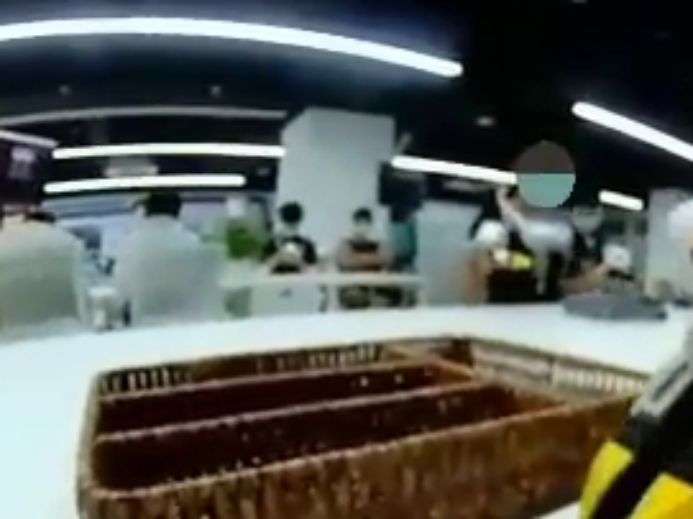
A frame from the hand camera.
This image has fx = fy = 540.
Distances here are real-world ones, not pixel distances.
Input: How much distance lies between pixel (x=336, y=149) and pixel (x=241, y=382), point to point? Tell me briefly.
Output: The distance of pixel (x=336, y=149) from pixel (x=241, y=382) is about 4.245 m.
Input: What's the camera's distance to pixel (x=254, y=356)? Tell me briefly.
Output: Judging by eye, pixel (x=254, y=356) is 0.428 m from the camera.
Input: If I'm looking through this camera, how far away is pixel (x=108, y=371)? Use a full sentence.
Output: From the viewpoint of this photo, pixel (x=108, y=371) is 0.376 m away.
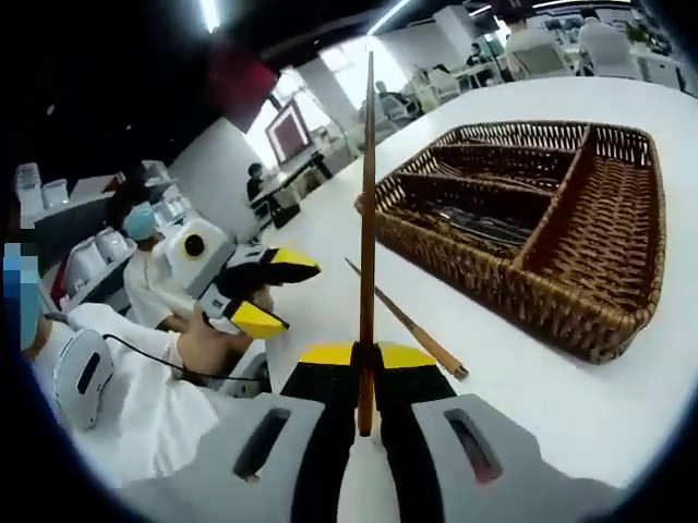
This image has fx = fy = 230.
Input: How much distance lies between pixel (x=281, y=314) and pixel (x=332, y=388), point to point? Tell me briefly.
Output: The distance of pixel (x=281, y=314) from pixel (x=332, y=388) is about 0.272 m.
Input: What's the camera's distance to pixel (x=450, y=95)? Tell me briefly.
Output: Judging by eye, pixel (x=450, y=95) is 2.970 m from the camera.
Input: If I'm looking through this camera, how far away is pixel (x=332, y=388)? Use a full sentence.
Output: From the viewpoint of this photo, pixel (x=332, y=388) is 0.065 m away.
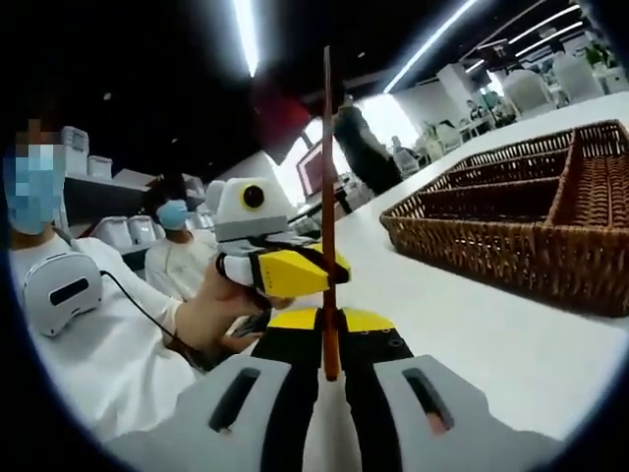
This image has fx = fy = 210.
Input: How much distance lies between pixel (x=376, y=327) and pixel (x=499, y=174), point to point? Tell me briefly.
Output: The distance of pixel (x=376, y=327) from pixel (x=499, y=174) is about 0.280 m.
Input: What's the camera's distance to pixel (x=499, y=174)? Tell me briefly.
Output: Judging by eye, pixel (x=499, y=174) is 0.213 m from the camera.
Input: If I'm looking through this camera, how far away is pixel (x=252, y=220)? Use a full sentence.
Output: From the viewpoint of this photo, pixel (x=252, y=220) is 0.201 m away.
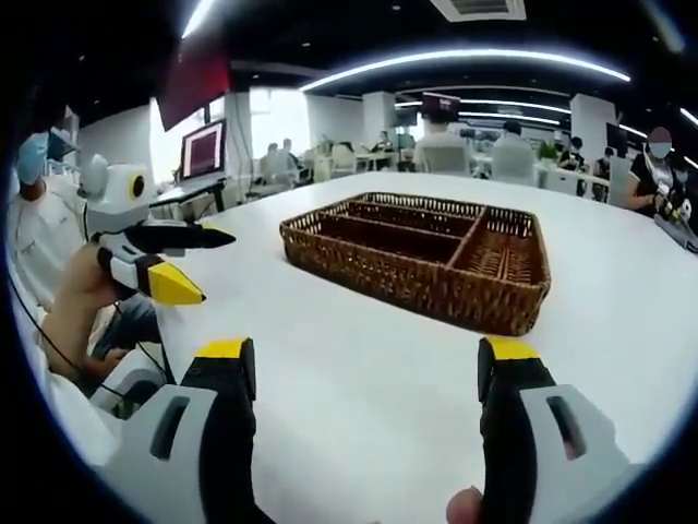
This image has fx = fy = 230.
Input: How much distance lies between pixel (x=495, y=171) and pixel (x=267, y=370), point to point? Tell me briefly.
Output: The distance of pixel (x=495, y=171) from pixel (x=267, y=370) is about 2.296 m.
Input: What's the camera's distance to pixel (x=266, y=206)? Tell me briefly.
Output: Judging by eye, pixel (x=266, y=206) is 0.675 m from the camera.
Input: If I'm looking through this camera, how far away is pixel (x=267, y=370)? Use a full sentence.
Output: From the viewpoint of this photo, pixel (x=267, y=370) is 0.155 m away.
